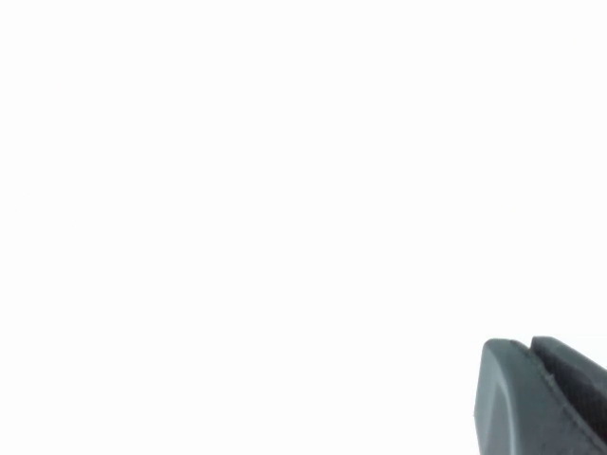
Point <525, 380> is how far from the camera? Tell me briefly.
Looks like 0.092m.

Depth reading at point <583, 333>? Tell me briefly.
Depth: 0.448m.

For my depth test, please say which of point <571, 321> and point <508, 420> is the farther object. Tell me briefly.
Point <571, 321> is the more distant one.

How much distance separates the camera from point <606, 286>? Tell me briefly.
0.445m from the camera.

